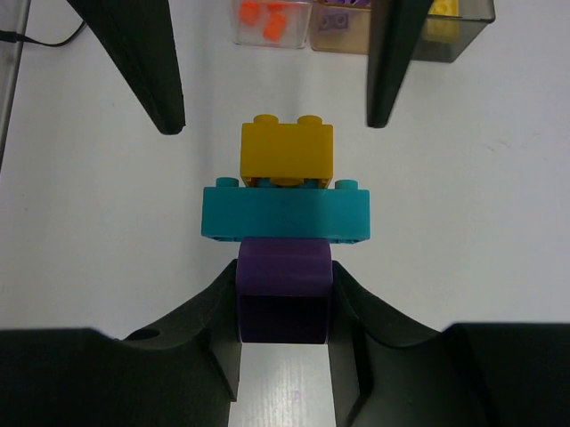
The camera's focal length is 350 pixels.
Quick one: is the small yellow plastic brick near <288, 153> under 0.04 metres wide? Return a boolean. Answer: True
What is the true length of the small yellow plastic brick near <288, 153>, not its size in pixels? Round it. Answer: 0.03 metres
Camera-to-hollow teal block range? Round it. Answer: 0.13 metres
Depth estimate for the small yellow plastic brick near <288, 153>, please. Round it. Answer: 0.12 metres
